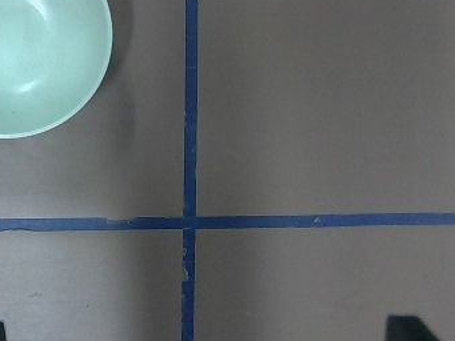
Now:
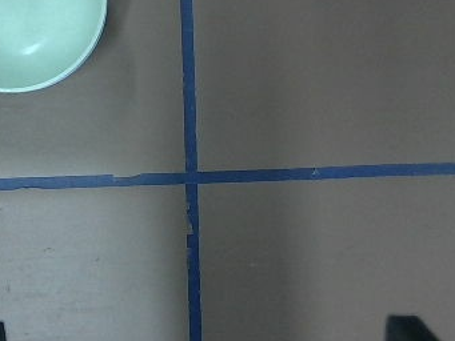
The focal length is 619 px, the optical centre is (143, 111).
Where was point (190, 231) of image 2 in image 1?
[185, 277]
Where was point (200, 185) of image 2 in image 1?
[198, 231]
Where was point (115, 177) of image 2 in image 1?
[109, 221]
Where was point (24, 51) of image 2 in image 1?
[19, 88]
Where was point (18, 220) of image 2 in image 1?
[4, 263]
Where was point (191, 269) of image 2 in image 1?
[185, 317]
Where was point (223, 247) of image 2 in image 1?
[219, 295]
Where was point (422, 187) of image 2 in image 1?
[423, 237]
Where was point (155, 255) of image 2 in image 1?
[148, 302]
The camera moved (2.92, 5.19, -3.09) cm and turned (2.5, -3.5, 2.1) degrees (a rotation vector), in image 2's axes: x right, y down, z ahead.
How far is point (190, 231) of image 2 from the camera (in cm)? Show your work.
Match in image 1: (185, 277)
Lens distortion: small
With the camera's turn undone = (185, 277) rotated by (-2.5, 3.5, -2.1) degrees = (231, 305)
Parallax in y = 305 − 231 = 74 px
Pixels from centre = 305 − 111 = 194 px
Depth = (focal length × move down − pixels from centre × move ahead) / parallax = (619 × 5.19 − 194 × (-3.09)) / 74 = (3212.61 − (-599.46)) / 74 = 3812.07 / 74 = 51.5 cm
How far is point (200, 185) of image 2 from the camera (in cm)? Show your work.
Match in image 1: (198, 231)
Lens distortion: small
With the camera's turn undone = (198, 231) rotated by (-2.5, 3.5, -2.1) degrees = (242, 257)
Parallax in y = 257 − 185 = 72 px
Pixels from centre = 257 − 111 = 146 px
Depth = (focal length × move down − pixels from centre × move ahead) / parallax = (619 × 5.19 − 146 × (-3.09)) / 72 = (3212.61 − (-451.14)) / 72 = 3663.75 / 72 = 50.9 cm
